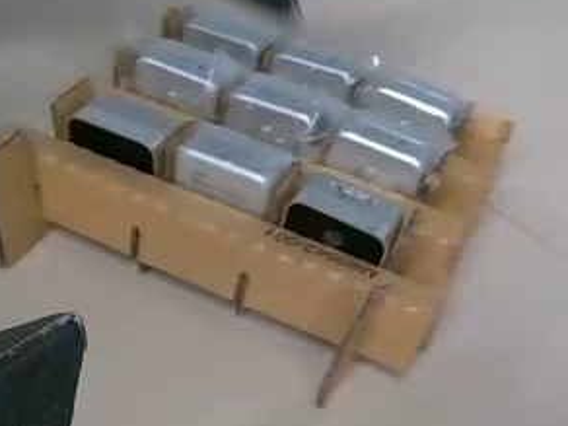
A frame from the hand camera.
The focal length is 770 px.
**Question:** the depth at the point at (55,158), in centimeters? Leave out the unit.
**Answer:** 30.0

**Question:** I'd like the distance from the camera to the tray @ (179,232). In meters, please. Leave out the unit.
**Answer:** 0.301

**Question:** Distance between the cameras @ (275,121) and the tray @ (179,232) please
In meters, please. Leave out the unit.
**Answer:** 0.066

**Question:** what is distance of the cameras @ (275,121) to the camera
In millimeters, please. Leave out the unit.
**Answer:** 330

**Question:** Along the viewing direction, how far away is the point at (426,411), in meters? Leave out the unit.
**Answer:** 0.287

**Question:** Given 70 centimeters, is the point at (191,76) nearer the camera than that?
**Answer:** yes

